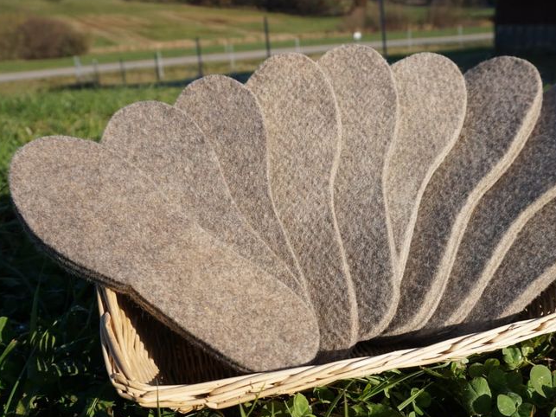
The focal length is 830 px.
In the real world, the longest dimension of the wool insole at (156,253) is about 10.5 inches.
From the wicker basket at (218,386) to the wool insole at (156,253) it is 4.3 inches.
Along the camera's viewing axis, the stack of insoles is 25.8 inches out.
